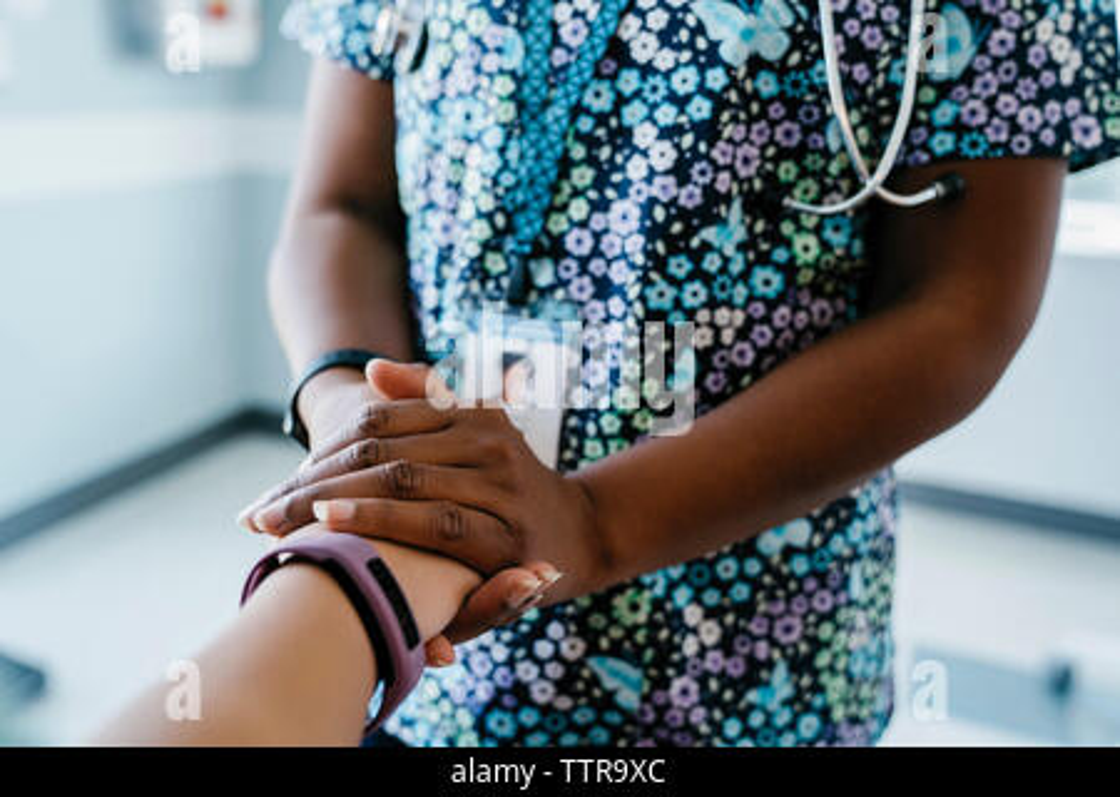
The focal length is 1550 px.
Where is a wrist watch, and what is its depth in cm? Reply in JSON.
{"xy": [364, 601], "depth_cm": 54.5}
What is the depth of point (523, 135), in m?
0.69
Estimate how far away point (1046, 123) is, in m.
0.64
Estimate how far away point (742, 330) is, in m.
0.68
